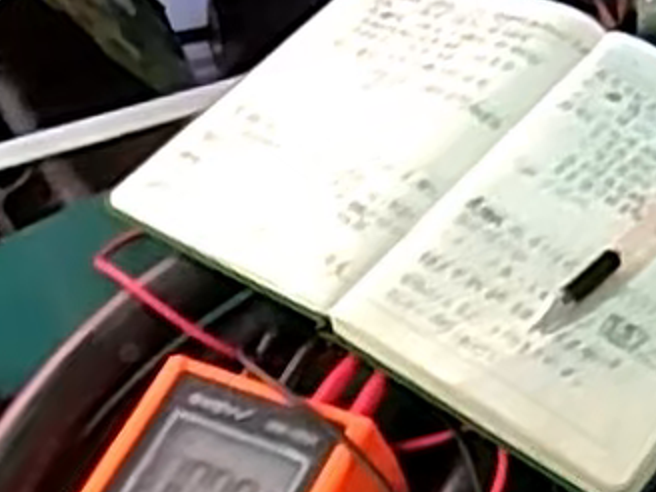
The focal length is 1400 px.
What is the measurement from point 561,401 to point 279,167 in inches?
7.35

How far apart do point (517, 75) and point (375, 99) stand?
6.8 cm

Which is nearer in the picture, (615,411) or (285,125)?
(615,411)

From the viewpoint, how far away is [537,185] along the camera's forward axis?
61.0cm

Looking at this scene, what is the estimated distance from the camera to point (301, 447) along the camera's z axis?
1.761 ft

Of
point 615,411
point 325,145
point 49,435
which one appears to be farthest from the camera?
point 325,145

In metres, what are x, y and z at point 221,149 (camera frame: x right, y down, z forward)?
(-0.051, -0.047, 0.675)

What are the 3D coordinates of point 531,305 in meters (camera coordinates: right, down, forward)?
(0.083, 0.024, 0.570)

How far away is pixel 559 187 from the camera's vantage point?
1.997 feet

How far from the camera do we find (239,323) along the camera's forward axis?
25.44 inches

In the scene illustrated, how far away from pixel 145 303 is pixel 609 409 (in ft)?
0.682

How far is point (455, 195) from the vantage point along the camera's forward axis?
610 mm

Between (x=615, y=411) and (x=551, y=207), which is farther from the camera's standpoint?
(x=551, y=207)

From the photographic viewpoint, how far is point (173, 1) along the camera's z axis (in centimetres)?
184.2

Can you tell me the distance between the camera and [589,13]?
2.255 feet

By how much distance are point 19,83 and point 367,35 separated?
59.3cm

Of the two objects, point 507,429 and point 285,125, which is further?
point 285,125

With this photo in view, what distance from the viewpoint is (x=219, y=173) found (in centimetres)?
66.7

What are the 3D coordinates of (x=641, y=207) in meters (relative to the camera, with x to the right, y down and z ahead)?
(0.135, -0.017, 0.599)

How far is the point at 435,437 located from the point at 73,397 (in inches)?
6.06

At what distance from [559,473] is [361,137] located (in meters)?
0.197

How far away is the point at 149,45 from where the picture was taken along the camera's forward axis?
4.669 ft

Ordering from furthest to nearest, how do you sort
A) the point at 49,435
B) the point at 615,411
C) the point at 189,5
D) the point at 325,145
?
the point at 189,5, the point at 325,145, the point at 49,435, the point at 615,411
